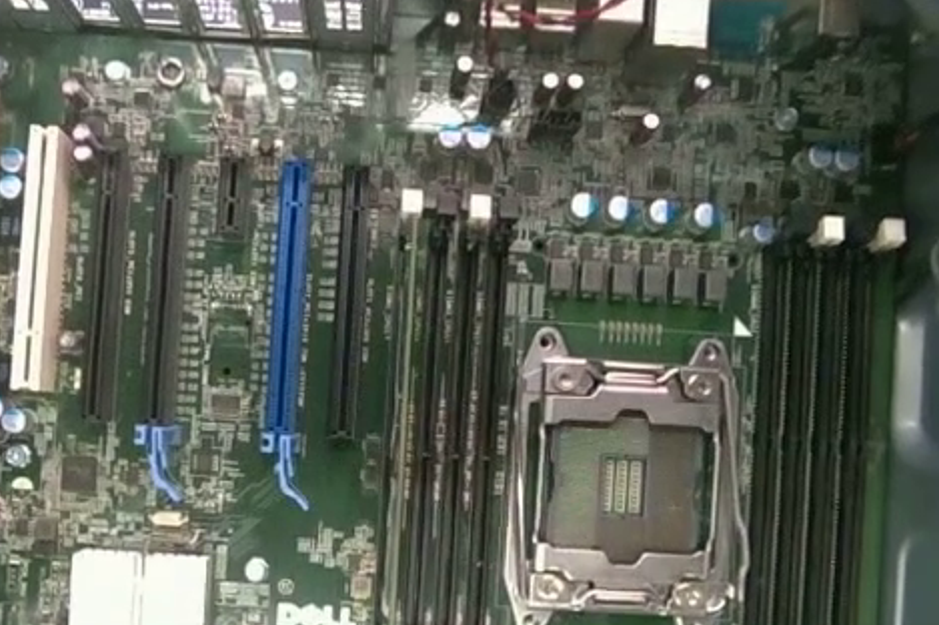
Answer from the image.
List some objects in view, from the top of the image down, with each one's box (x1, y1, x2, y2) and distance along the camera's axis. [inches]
- white PCI slot: [10, 124, 70, 393]; 9.9 in
- black PCIe slot: [82, 144, 132, 421]; 10.1 in
- black PCIe slot: [144, 156, 190, 425]; 10.2 in
- black RAM slot: [216, 156, 250, 238]; 10.1 in
- blue PCIe slot: [260, 158, 312, 511]; 10.0 in
- black PCIe slot: [326, 166, 370, 441]; 10.4 in

